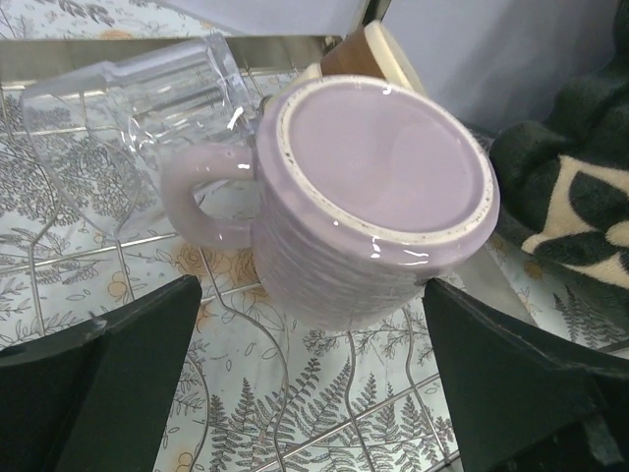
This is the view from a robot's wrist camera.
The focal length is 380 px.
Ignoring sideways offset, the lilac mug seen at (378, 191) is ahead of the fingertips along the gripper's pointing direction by 23 millimeters.
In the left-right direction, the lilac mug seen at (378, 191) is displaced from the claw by 27 millimeters to the right.
